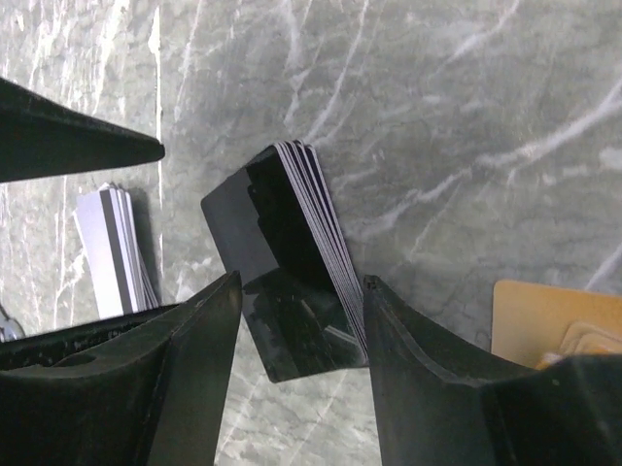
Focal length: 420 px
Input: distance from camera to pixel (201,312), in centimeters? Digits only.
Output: 10.5
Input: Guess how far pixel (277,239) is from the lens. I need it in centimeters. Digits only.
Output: 16.4
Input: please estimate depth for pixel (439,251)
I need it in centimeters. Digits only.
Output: 13.4
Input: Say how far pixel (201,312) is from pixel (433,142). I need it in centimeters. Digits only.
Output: 8.4
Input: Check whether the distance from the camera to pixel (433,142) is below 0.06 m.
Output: No.
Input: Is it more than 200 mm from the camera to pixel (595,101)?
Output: No.
